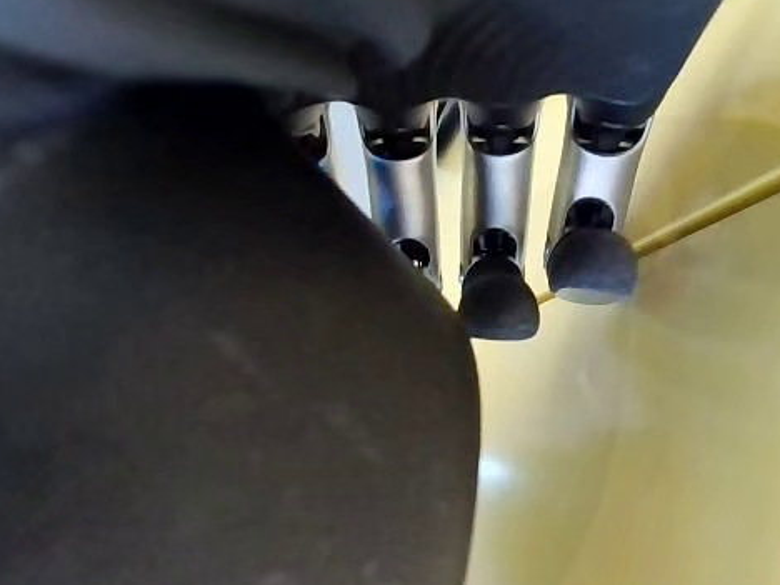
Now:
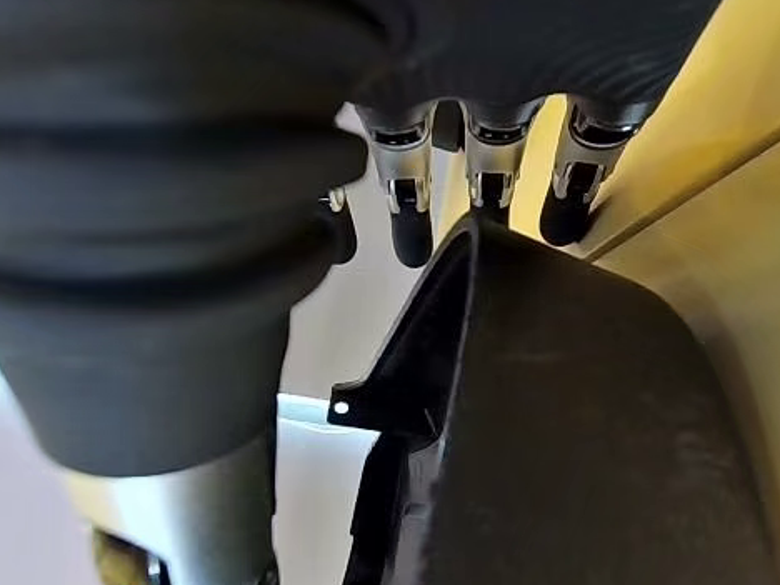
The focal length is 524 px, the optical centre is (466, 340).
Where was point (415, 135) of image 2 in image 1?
on the gripper
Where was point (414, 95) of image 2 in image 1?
on the gripper
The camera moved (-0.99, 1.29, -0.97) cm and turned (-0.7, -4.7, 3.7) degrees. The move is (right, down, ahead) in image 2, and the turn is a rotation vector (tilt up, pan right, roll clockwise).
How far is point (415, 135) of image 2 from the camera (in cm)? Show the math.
In image 1: it moves with the camera, so can't triangulate
Depth by eye ≈ 11.2 cm
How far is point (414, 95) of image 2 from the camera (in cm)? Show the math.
In image 1: it moves with the camera, so can't triangulate
Depth by eye ≈ 8.8 cm
